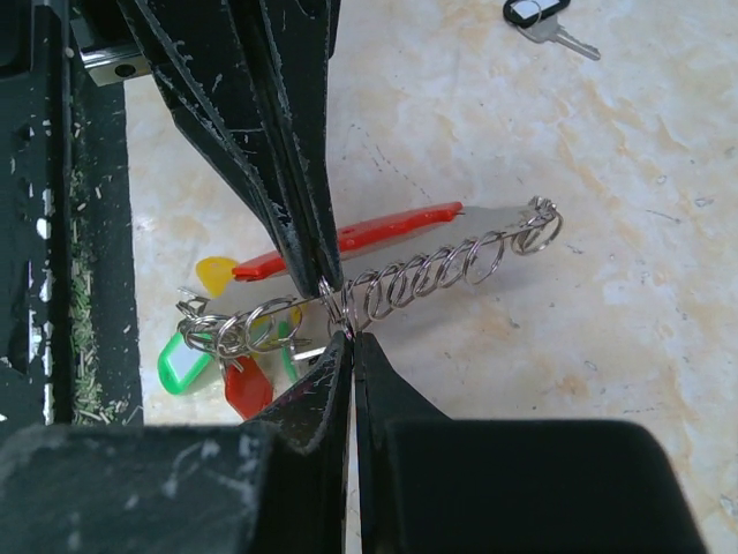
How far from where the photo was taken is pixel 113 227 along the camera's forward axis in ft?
0.837

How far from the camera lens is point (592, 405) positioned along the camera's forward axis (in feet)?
0.718

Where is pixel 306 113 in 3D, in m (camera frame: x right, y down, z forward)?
(-0.015, -0.040, 0.109)

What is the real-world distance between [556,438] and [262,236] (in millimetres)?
219

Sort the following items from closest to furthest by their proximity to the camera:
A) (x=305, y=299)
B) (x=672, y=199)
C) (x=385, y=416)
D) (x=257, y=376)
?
(x=385, y=416), (x=305, y=299), (x=257, y=376), (x=672, y=199)

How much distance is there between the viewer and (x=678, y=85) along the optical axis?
0.266 metres

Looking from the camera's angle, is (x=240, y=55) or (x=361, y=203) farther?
(x=361, y=203)

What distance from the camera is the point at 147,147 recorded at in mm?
249

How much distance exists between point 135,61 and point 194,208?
0.109m

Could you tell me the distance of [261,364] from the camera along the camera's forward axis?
0.714 feet

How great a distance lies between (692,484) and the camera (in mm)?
210

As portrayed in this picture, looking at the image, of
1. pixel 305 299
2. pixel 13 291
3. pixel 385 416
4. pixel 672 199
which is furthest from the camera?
pixel 672 199

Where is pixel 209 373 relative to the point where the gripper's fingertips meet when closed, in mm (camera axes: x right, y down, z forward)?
(-74, 25, 70)

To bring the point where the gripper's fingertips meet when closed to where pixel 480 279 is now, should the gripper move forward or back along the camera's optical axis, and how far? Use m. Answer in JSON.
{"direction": "forward", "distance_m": 0.084}

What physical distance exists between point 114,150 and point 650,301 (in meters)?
0.312

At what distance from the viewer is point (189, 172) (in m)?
0.246

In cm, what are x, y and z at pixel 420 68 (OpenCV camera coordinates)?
(3.0, -12.5, 26.6)

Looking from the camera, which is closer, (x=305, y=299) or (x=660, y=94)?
(x=305, y=299)

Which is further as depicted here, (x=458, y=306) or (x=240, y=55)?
(x=458, y=306)

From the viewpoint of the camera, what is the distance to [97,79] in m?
0.138

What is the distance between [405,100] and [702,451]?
23.7 centimetres

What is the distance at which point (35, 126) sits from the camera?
25.0 centimetres

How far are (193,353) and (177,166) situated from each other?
10.7 centimetres

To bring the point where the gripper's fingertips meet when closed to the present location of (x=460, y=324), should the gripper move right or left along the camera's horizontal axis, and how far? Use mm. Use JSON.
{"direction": "right", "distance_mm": 50}

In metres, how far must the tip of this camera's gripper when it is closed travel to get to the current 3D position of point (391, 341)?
0.078

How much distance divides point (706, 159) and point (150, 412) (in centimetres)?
32.6

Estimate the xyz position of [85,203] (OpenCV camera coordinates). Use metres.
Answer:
(-0.163, -0.044, 0.258)
